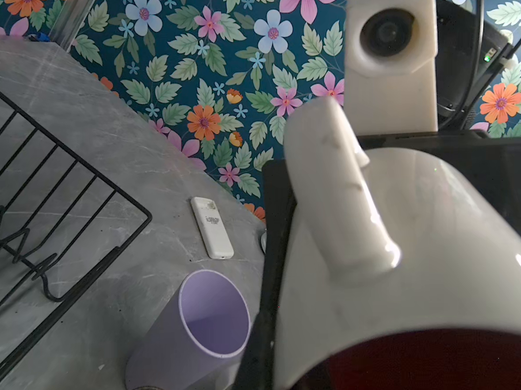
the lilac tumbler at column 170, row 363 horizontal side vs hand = Left
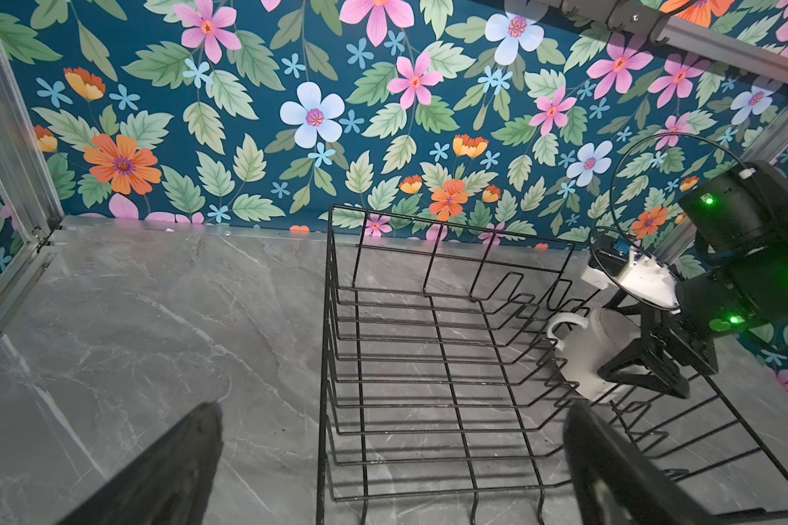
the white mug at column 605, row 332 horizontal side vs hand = Right
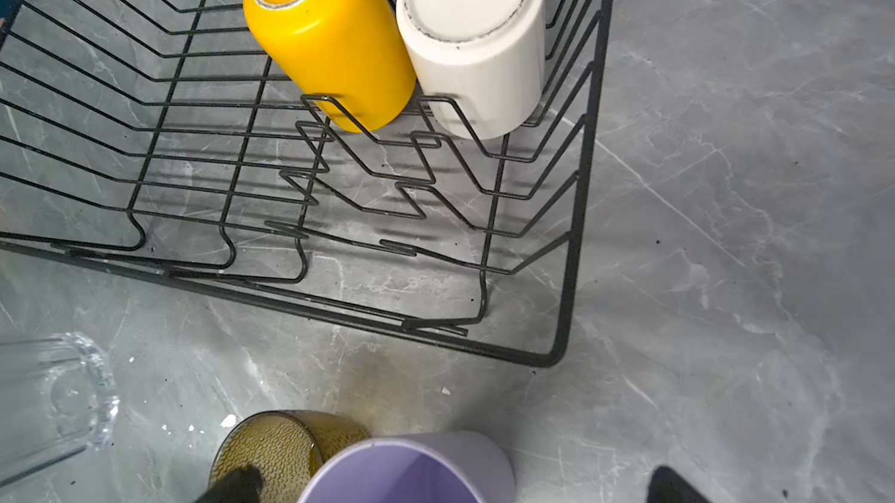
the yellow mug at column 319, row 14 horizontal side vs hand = Left
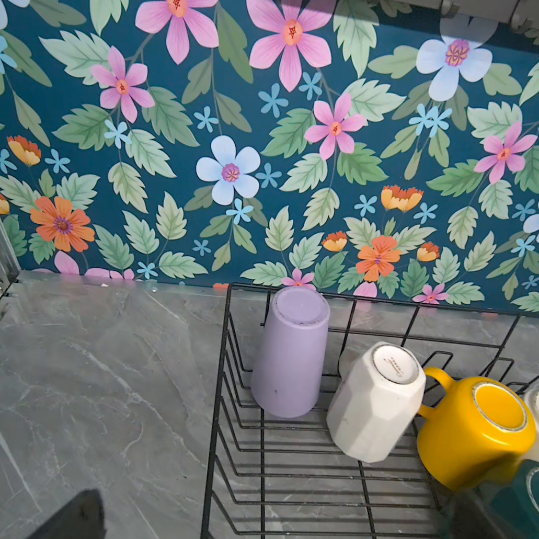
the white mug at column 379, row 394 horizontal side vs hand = Right
